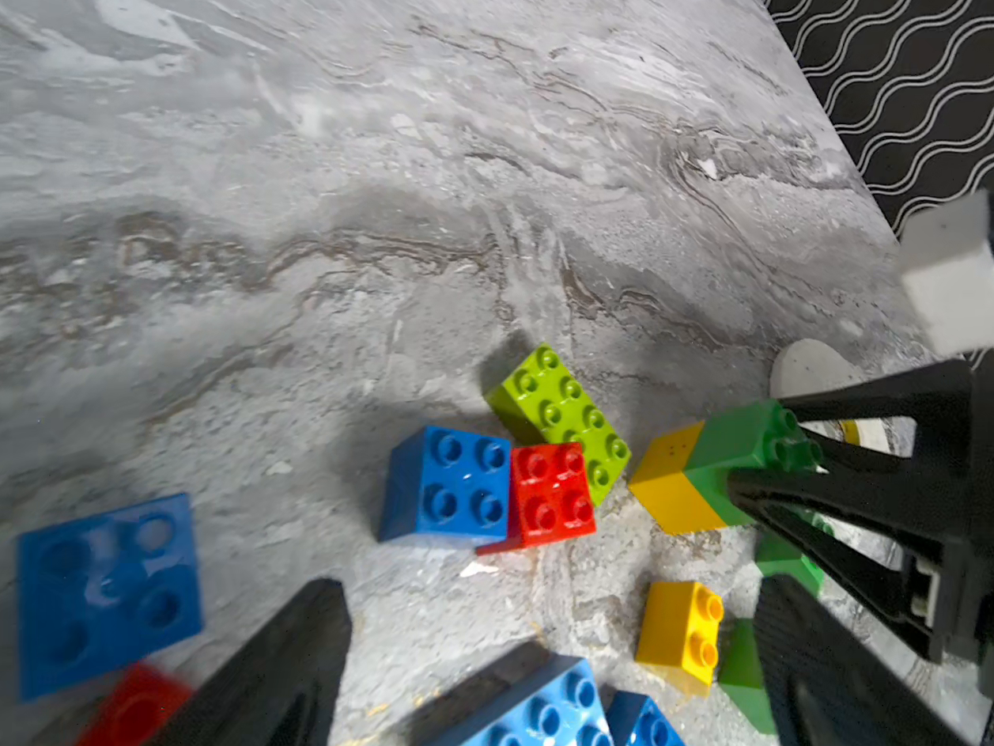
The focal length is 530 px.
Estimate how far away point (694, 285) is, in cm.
35.3
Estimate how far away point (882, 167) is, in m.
0.640
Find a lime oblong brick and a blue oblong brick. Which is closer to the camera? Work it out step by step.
Lime oblong brick: at (563, 418), depth ≈ 22.6 cm
Blue oblong brick: at (515, 740), depth ≈ 16.9 cm
Comparison: 16.9 < 22.6
Answer: blue oblong brick
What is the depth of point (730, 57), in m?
0.531
